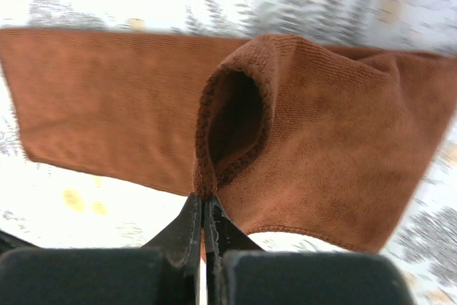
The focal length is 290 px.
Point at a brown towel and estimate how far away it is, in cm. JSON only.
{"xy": [317, 121], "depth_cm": 18.5}
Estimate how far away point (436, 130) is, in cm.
19.0
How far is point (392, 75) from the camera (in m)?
0.17
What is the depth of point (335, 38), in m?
0.19
